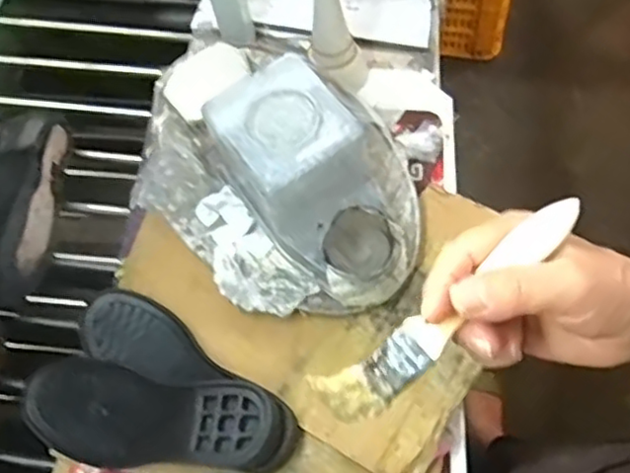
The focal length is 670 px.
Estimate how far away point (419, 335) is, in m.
0.311
